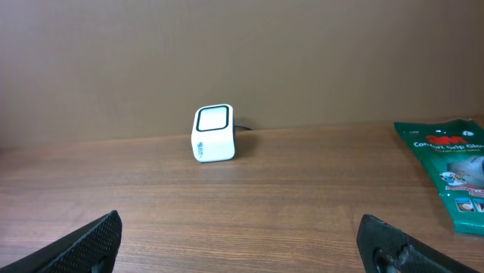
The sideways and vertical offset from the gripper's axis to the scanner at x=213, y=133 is 57mm left and 135mm down.
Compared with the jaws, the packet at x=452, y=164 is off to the right.
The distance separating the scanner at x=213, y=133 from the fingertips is 419mm.
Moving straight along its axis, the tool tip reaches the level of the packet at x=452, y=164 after 253mm.
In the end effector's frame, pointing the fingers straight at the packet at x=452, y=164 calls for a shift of 326mm right and 125mm down.
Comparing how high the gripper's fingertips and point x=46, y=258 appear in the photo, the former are higher.
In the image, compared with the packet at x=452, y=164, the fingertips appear lower.
